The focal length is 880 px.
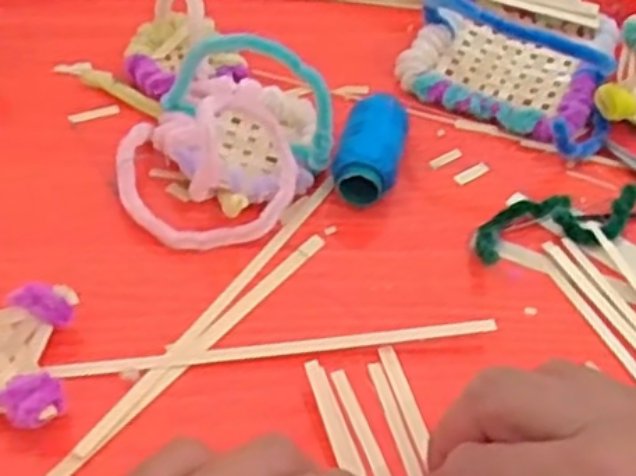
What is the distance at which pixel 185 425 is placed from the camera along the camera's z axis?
29.9 cm

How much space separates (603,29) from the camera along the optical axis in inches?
17.69

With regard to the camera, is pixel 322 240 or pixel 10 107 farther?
pixel 10 107

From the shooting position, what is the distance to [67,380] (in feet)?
0.979

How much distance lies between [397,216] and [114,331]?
0.126 m

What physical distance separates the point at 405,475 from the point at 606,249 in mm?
132

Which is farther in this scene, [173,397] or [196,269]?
[196,269]

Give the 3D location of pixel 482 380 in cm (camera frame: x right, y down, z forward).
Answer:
(4.8, 4.2, 25.5)

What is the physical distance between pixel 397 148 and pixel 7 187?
0.532ft

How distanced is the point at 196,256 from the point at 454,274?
0.103m

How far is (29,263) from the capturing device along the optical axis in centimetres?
33.9

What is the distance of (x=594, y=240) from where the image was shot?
0.357 metres

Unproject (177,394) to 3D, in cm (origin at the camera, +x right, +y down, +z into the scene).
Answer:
(-4.9, 5.4, 30.4)

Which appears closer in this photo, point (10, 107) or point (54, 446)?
point (54, 446)

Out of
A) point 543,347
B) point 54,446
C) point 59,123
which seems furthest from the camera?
point 59,123

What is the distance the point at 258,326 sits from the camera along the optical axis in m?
0.324

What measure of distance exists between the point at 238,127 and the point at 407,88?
8.8 cm

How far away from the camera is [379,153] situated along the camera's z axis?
0.358 meters

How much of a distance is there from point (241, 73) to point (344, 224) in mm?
95

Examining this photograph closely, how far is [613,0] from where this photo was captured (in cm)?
47.4

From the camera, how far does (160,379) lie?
30.6 cm

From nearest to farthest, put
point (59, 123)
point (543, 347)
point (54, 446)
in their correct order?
point (54, 446) < point (543, 347) < point (59, 123)

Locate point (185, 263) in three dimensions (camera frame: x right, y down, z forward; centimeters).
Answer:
(-5.2, 1.0, 34.4)
